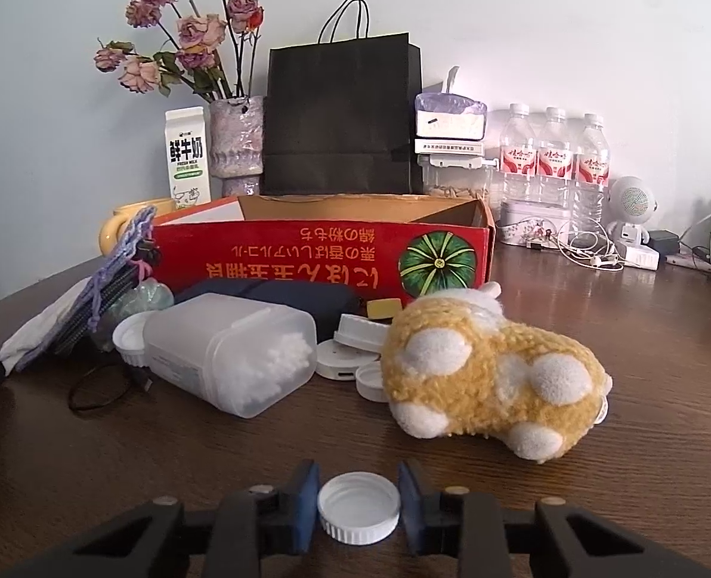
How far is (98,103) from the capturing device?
95.1cm

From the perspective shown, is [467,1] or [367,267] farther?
[467,1]

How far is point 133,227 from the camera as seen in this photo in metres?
0.268

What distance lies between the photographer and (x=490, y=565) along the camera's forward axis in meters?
0.059

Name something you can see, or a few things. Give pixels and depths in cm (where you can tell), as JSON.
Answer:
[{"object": "open red cardboard box", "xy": [322, 259], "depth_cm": 35.2}, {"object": "white screw cap", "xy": [358, 510], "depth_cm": 13.3}, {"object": "yellow plush toy", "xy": [495, 372], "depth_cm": 17.0}, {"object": "clear cotton-swab tub", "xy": [233, 348]}]

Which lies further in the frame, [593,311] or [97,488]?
[593,311]

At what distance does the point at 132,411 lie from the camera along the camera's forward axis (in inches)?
8.49

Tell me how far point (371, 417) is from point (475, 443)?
5.3cm

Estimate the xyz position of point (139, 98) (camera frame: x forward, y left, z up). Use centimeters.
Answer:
(90.7, 50.6, 47.9)

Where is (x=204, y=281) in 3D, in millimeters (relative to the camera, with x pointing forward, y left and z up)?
(343, 121, 8)

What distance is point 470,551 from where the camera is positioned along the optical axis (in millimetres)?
64

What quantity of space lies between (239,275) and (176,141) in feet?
1.558

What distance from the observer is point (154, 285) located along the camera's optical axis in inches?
11.93

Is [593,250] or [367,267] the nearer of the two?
[367,267]

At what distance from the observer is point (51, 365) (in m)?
0.271

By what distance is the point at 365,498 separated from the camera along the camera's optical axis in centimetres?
13.5

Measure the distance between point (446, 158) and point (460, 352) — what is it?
0.506 meters

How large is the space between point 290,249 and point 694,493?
0.320 metres
